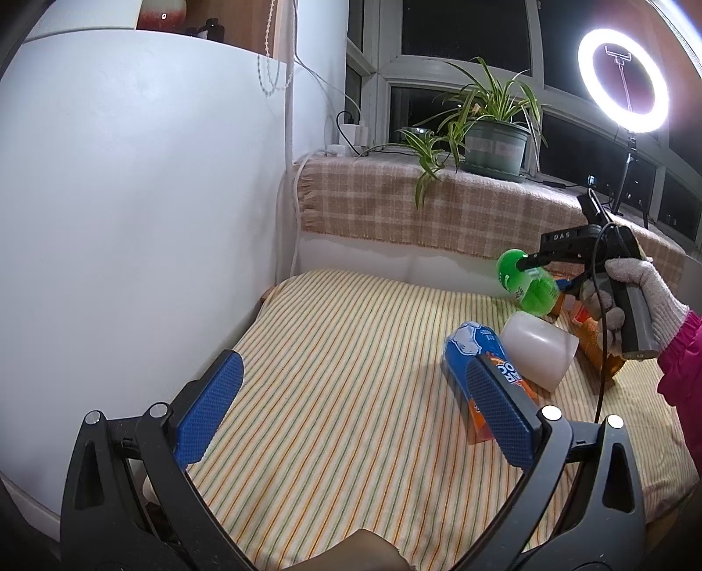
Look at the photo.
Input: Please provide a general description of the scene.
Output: The photo shows an indoor space with a striped fabric surface on which several objects are placed, next to a large white panel. Behind it, a leafy potted plant and an illuminated light stand before dark windows. On the right, a gloved hand holds a black gripping device, while black gripper jaws with blue pads occupy the foreground.
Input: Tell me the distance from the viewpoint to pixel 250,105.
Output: 31.4 cm
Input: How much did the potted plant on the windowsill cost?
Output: The price of the potted plant cannot be determined from the photo.
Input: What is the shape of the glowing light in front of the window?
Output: The glowing light is shaped like a ring.
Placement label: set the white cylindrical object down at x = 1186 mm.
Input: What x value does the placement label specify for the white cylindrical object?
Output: The placement label specifies an x value of 1186 mm.
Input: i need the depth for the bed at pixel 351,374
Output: 28.8 cm
